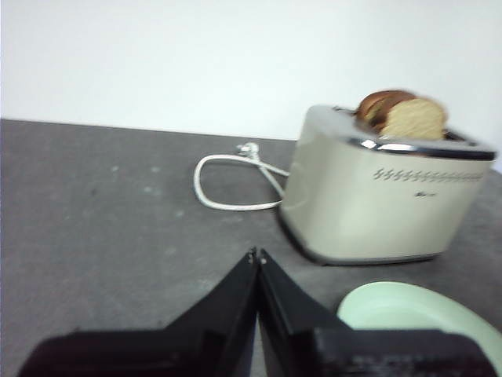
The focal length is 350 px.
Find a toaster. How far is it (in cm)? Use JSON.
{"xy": [370, 198], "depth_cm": 42.1}
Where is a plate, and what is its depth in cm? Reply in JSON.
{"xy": [382, 304], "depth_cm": 42.2}
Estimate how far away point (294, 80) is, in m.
0.85
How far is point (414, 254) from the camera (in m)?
0.50
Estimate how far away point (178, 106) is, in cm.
79.0
